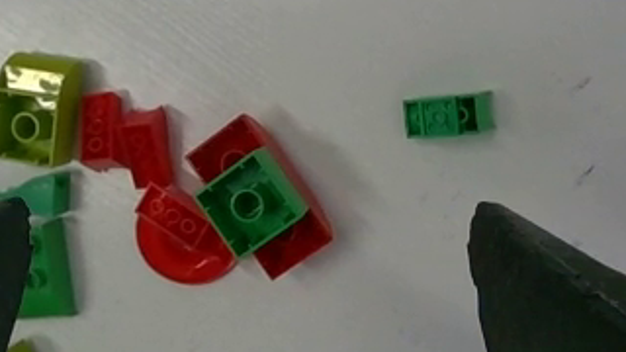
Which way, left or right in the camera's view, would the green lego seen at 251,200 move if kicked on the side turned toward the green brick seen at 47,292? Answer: Right.
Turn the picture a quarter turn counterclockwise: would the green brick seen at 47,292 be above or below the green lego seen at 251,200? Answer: Below.
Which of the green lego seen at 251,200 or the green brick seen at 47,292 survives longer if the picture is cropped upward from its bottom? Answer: The green lego.
